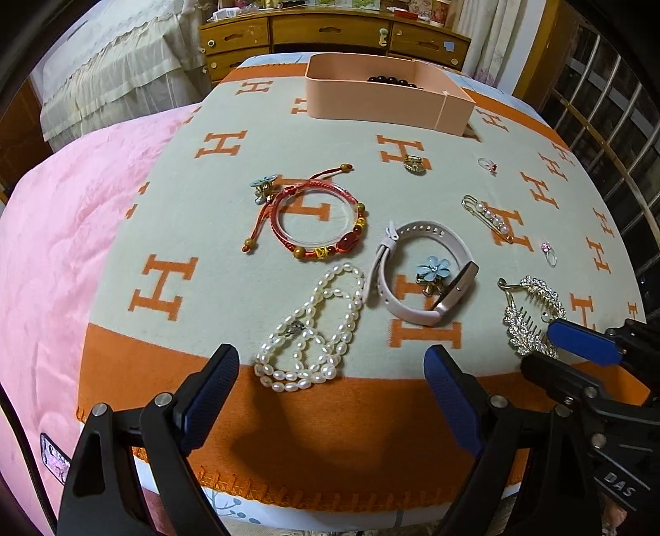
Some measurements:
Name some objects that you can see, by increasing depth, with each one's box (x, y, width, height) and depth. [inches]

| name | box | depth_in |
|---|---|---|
| pink smart watch band | [365, 221, 114, 105] | 4.8 |
| pearl safety pin brooch | [497, 275, 69, 84] | 5.2 |
| white pearl necklace | [254, 263, 111, 130] | 5.4 |
| blue flower hair clip | [416, 256, 34, 41] | 5.4 |
| pearl safety pin brooch | [242, 164, 124, 96] | 5.9 |
| blue flower hair clip | [250, 175, 29, 30] | 6.6 |
| pearl safety pin brooch | [462, 195, 51, 49] | 6.9 |
| pink plastic box | [305, 53, 170, 83] | 7.4 |
| ring | [478, 158, 19, 18] | 8.2 |

